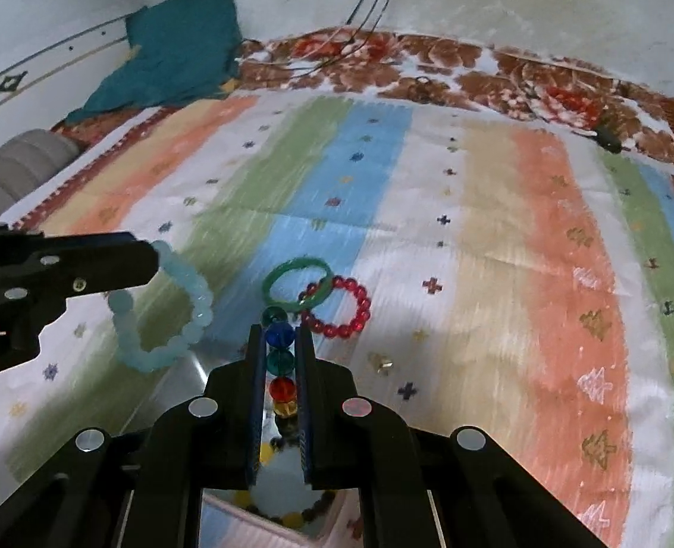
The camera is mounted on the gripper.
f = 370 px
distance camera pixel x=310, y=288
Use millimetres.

366 mm

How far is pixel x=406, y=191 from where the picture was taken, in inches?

19 in

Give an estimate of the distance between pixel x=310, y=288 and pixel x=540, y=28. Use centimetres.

93 cm

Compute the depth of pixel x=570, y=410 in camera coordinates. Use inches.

10 in

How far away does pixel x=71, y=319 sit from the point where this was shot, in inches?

13 in

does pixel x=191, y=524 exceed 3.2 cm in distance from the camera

yes

